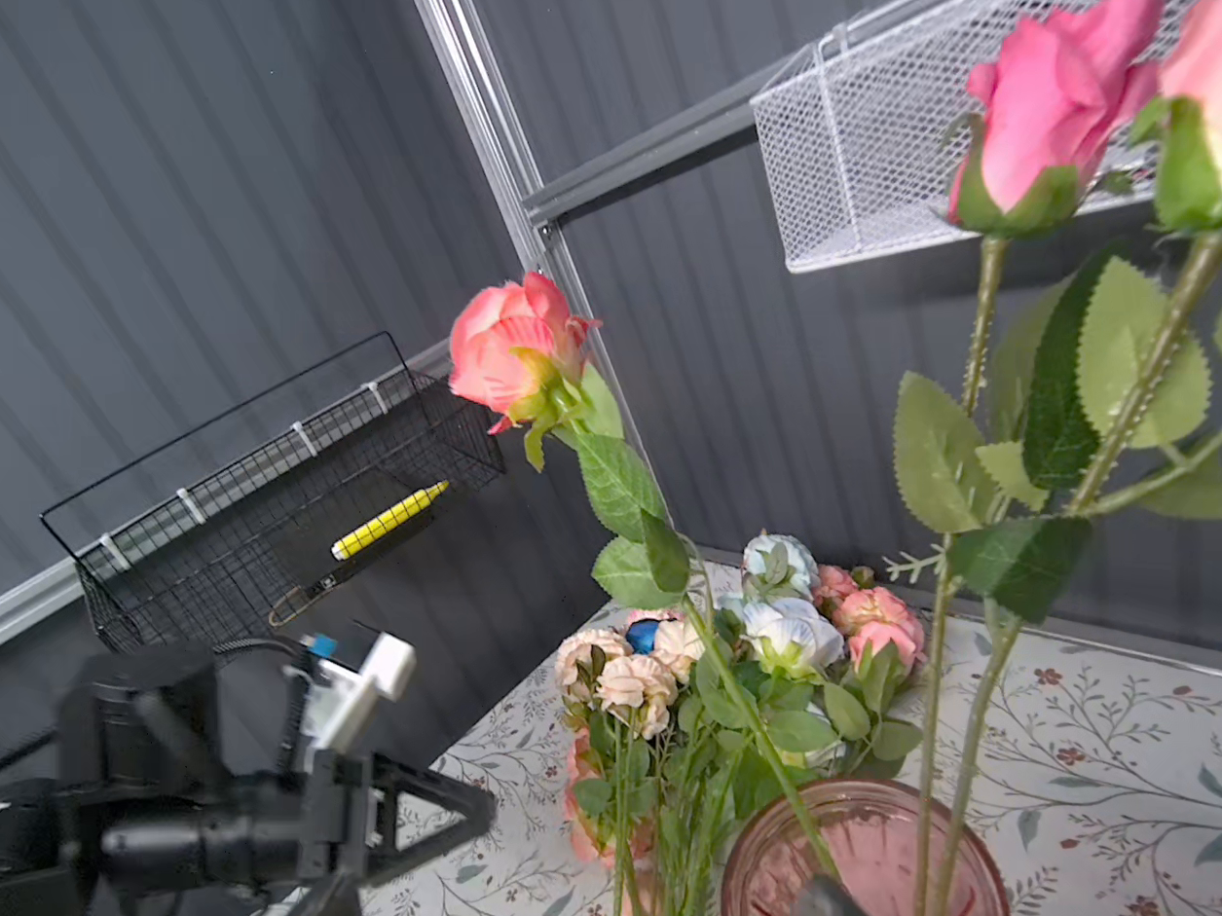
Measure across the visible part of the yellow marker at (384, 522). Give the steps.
Real size ≈ 12.2 cm
Edges: (334, 556), (447, 482)
Size in the image = √((447 - 334)² + (556 - 482)²) = 135 px
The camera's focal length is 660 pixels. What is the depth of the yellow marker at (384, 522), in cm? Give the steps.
Depth = focal length × real size / size in the image = 660 × 12.2 / 135 = 59.6 cm
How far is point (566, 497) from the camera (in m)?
0.912
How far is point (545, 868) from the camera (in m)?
0.583
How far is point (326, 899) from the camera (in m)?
0.085
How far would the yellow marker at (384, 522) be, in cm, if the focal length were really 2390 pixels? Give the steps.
Depth = focal length × real size / size in the image = 2390 × 12.2 / 135 = 216.0 cm
